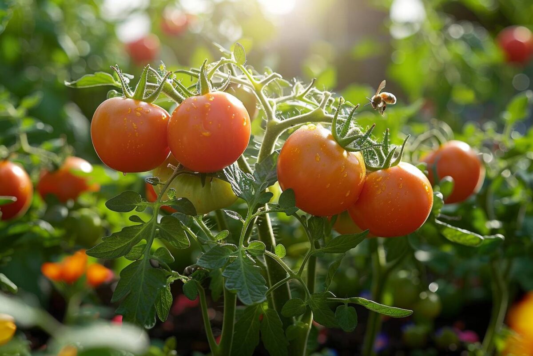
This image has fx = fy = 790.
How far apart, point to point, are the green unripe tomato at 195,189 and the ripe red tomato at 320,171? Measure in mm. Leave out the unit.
100
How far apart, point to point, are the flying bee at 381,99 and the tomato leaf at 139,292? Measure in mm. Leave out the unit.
243
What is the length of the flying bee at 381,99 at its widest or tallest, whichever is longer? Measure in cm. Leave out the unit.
2.3
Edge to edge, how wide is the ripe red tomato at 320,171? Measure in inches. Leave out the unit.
2.7
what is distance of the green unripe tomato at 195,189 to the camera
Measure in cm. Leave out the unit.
61.4
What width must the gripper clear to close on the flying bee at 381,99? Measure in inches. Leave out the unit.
0.6
